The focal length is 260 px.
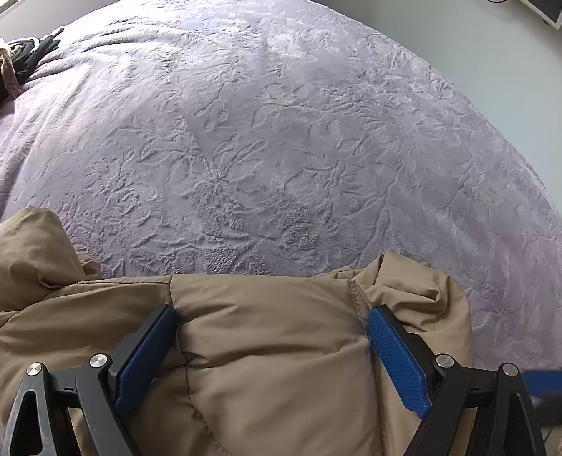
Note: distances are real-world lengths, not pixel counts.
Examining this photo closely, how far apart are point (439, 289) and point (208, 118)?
28.4 cm

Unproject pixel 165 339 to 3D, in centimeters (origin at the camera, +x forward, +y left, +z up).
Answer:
(10.3, 5.3, -5.1)

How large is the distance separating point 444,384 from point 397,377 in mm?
25

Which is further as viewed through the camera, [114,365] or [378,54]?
[378,54]

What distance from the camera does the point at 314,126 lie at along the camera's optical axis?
0.899 ft

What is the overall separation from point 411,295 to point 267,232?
13.8 centimetres

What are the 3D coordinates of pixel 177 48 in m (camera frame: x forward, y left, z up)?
(0.376, 0.194, 0.346)

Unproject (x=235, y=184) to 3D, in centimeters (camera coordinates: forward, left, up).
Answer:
(25.0, 4.5, 4.3)

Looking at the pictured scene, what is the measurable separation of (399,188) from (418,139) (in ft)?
0.285

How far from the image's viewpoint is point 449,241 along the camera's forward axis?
0.216 m

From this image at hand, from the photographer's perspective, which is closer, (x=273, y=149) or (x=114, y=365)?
(x=114, y=365)

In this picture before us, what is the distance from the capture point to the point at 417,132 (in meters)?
0.275

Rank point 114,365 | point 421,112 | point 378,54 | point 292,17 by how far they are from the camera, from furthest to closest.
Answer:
point 292,17
point 378,54
point 421,112
point 114,365

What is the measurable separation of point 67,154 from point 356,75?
1.362 ft

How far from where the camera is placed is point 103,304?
112mm

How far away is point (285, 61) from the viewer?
0.336 meters

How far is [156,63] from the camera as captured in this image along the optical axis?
0.341 metres

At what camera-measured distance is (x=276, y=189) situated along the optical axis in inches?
9.83

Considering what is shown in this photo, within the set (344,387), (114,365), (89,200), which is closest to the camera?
(114,365)

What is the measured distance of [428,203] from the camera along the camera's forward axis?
0.235 metres

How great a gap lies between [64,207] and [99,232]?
0.219ft

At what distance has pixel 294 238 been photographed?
0.228 meters

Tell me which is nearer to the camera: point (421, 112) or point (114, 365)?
point (114, 365)
